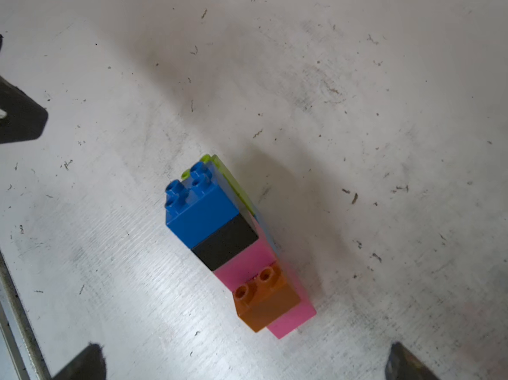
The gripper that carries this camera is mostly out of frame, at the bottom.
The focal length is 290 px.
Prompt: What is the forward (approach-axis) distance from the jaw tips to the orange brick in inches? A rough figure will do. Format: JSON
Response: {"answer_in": 2}

